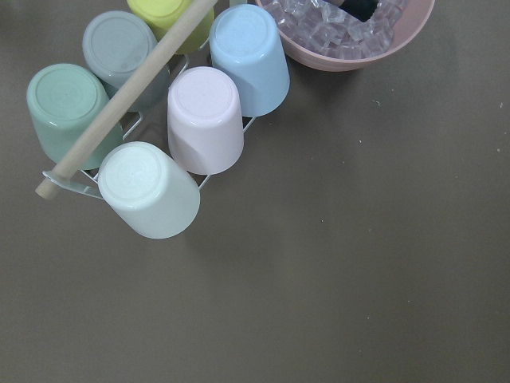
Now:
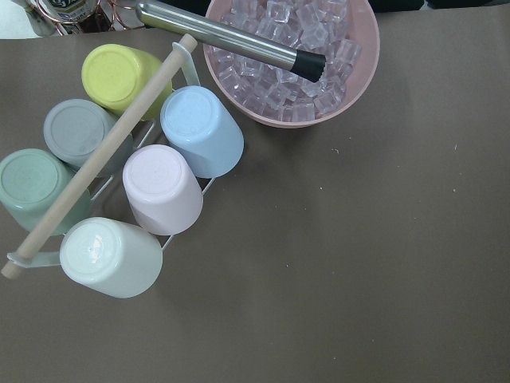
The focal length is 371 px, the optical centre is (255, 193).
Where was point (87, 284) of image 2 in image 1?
[124, 213]
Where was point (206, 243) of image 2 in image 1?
[238, 193]
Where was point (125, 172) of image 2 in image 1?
[171, 93]
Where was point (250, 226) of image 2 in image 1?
[284, 177]
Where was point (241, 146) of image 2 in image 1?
[287, 82]
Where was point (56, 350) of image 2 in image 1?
[77, 297]
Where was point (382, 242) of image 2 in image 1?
[422, 201]
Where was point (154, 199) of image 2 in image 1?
[202, 123]
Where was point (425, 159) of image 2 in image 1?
[469, 116]
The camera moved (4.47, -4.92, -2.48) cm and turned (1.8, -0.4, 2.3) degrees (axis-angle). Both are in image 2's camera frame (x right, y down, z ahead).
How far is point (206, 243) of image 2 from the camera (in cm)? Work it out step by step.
Same point in image 1: (238, 193)
Lens distortion: small
Corrected for the turn = (238, 193) rotated by (-1.8, 0.4, -2.3) degrees = (241, 205)
Shift in y = 205 - 243 = -38 px
Pixels from centre = 205 - 193 = 12 px
Depth = (focal length * move down - pixels from centre * move ahead) / shift = (371 * (-4.92) - 12 * (-2.48)) / (-38) = (-1825.32 - (-29.76)) / (-38) = -1795.56 / (-38) = 47.3 cm
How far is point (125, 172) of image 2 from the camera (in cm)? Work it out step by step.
Same point in image 1: (171, 93)
Lens distortion: small
Corrected for the turn = (171, 93) rotated by (-1.8, 0.4, -2.3) degrees = (171, 109)
Shift in y = 109 - 172 = -63 px
Pixels from centre = 109 - 193 = -84 px
Depth = (focal length * move down - pixels from centre * move ahead) / shift = (371 * (-4.92) - (-84) * (-2.48)) / (-63) = (-1825.32 - 208.32) / (-63) = -2033.64 / (-63) = 32.3 cm
